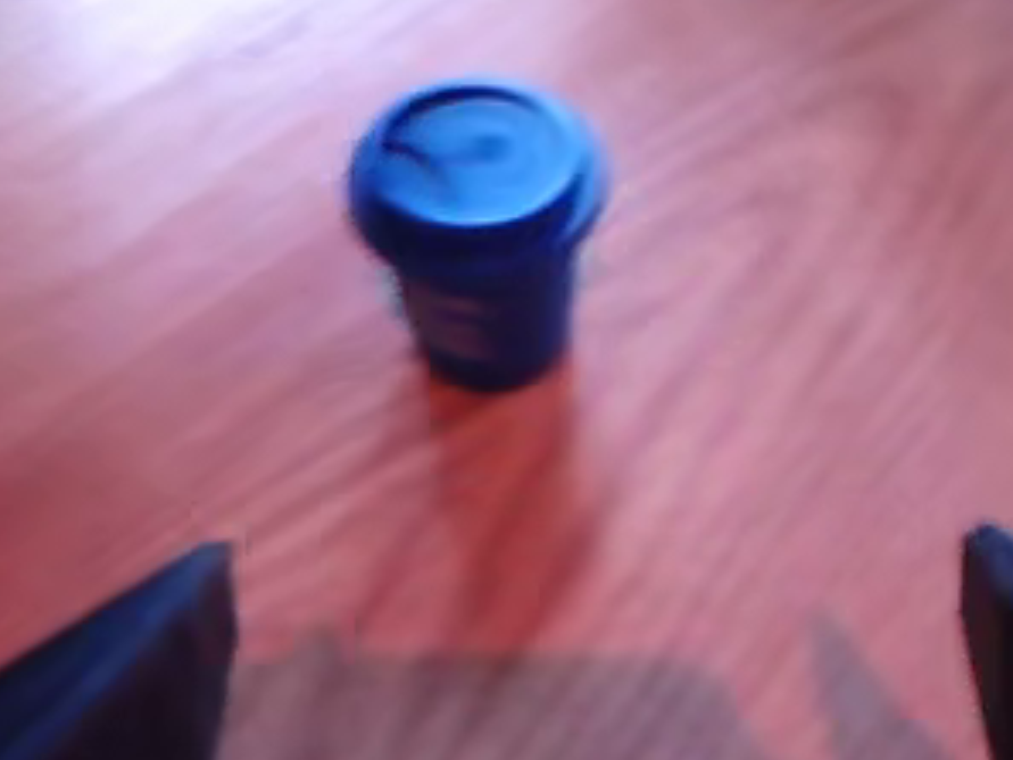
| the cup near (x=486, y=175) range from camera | 21.0 centimeters. |
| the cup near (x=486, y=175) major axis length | 4.5 centimeters. |
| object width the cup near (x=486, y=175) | 3.2 centimeters. |
